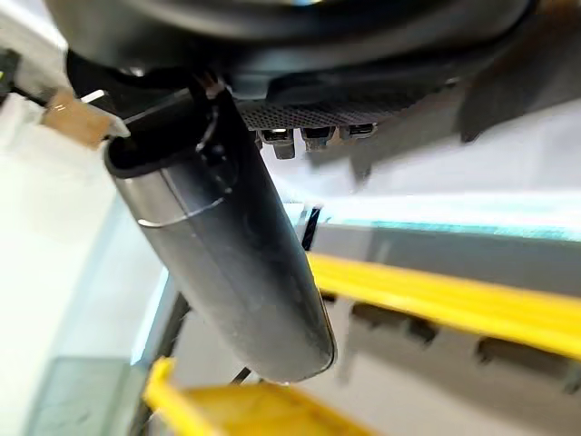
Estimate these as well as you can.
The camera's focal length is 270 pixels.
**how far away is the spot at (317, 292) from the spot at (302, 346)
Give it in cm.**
approximately 1.3 cm

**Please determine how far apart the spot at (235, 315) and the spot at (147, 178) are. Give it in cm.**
approximately 3.0 cm

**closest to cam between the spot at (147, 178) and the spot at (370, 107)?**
the spot at (147, 178)

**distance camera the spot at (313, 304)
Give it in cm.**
approximately 6.3 cm

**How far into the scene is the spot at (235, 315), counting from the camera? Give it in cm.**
approximately 5.5 cm

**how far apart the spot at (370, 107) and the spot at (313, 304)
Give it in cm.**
approximately 4.9 cm

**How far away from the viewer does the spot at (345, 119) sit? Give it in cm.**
approximately 7.7 cm

